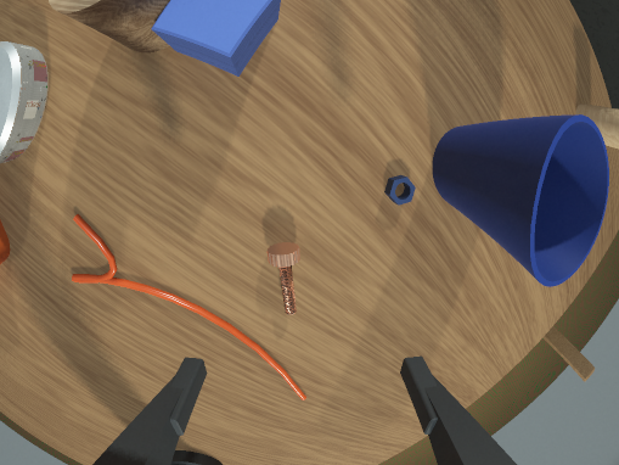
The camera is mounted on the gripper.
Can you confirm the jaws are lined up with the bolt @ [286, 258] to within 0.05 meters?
Yes.
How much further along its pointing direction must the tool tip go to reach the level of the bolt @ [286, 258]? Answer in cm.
It's 6 centimeters.
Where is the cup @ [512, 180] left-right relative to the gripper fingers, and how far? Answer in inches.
Looks like 3 inches to the right.
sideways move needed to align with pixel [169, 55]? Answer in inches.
Best guess: 3 inches to the left.
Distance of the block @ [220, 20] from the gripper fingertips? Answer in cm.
Distance is 15 centimeters.
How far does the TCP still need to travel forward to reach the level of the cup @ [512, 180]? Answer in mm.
7 millimeters forward.
